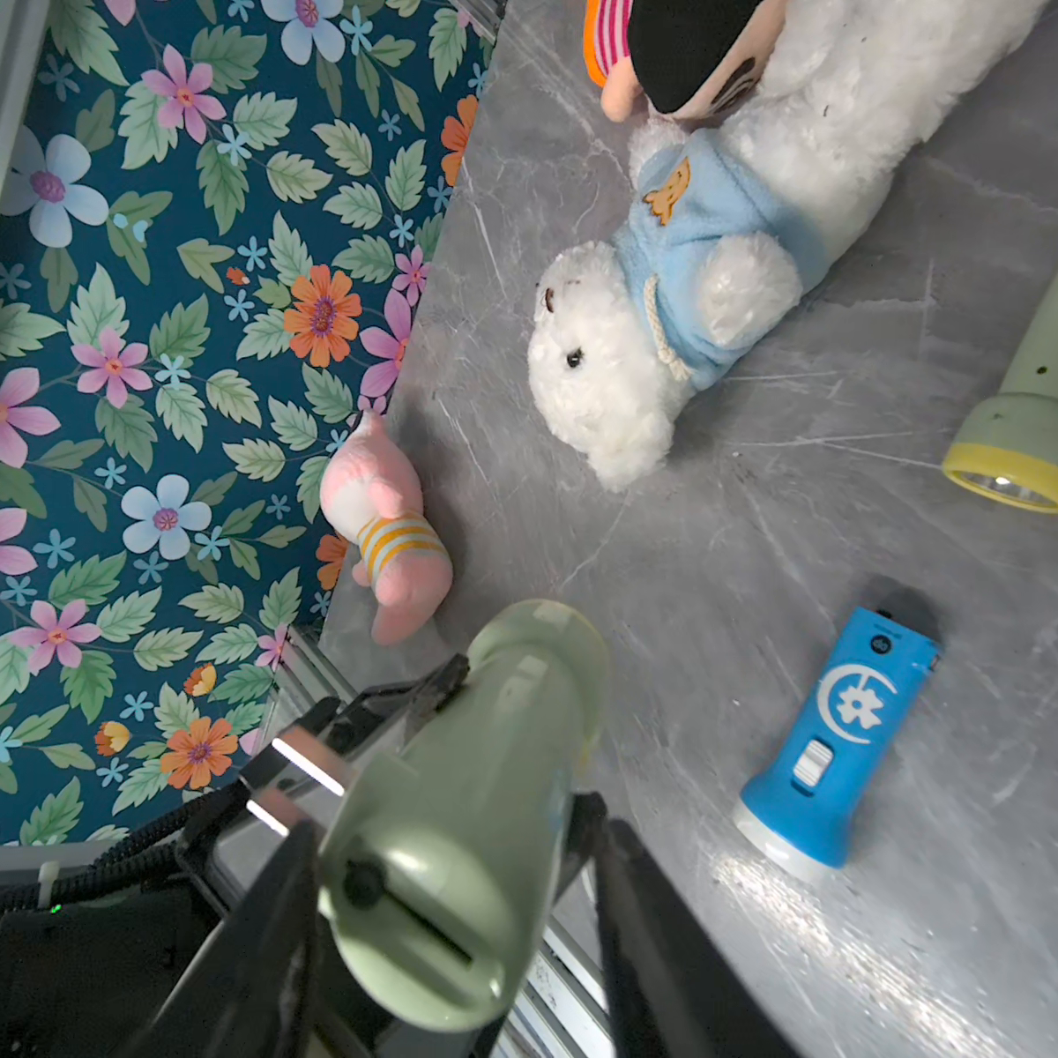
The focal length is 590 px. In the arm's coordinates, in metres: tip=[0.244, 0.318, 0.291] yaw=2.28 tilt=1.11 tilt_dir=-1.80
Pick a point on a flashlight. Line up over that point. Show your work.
Flashlight: at (469, 808)
Spot straight below the gripper: (926, 788)
Error right in the picture ≈ 0.002 m
Error up in the picture ≈ 0.007 m (measured in the arm's xy plane; from this camera angle, the point appears below the landing spot)
Picture right, in the arm's axes = (cos(yaw), sin(yaw)) = (cos(2.28), sin(2.28)) = (-0.651, 0.759)
Picture up, in the arm's axes = (-sin(yaw), cos(yaw)) = (-0.759, -0.651)
Move = error right × picture right + error up × picture up = 0.002 × (-0.651, 0.759) + 0.007 × (-0.759, -0.651) = (-0.007, -0.003) m
Target = tip + move = (0.244, 0.318) + (-0.007, -0.003) = (0.237, 0.315) m
Distance to move = √((-0.007)² + (-0.003)²) = 0.008 m
Already lined up (within 0.02 m)? 0.008 < 0.02, so yes
